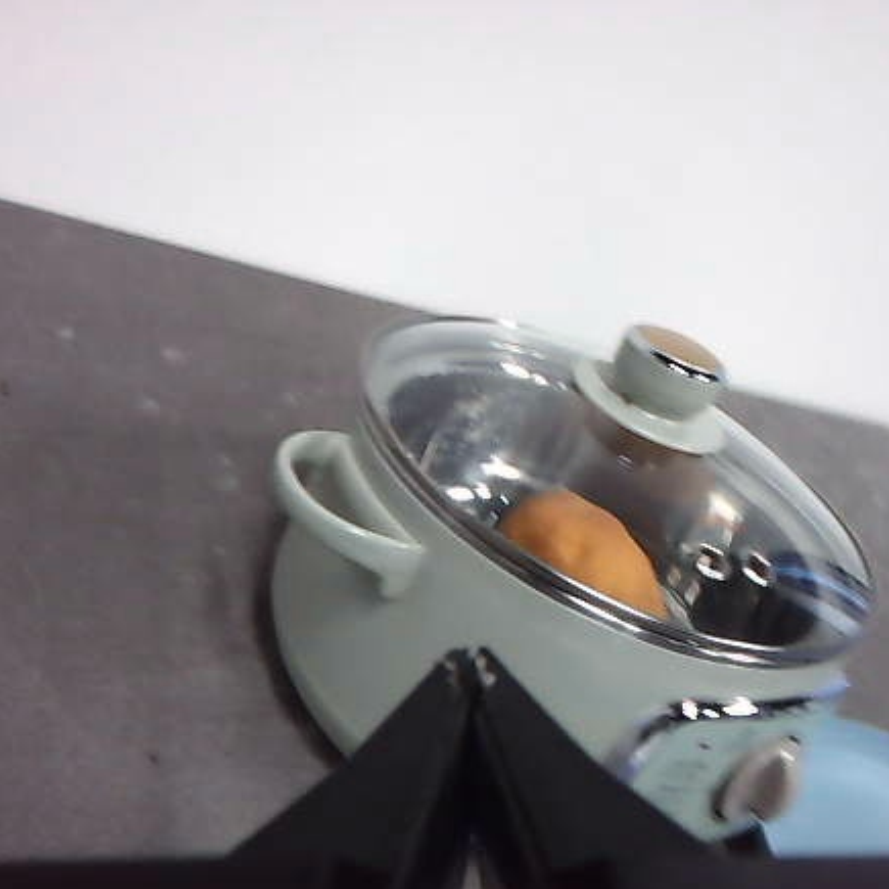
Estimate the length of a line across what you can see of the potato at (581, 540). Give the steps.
Physical size: about 7.6 cm
Endpoints: (519, 503), (661, 588)
Size in pixels = sqrt((661 - 519)^2 + (588 - 503)^2) = 165 px
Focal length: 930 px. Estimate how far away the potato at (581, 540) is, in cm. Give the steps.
Distance = focal length * physical size / size in pixels = 930 * 7.6 / 165 = 42.8 cm
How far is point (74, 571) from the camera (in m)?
0.42
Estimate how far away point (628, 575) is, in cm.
39.3
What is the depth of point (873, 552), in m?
0.78
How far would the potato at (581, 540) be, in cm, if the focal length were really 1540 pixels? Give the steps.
Distance = focal length * physical size / size in pixels = 1540 * 7.6 / 165 = 70.9 cm
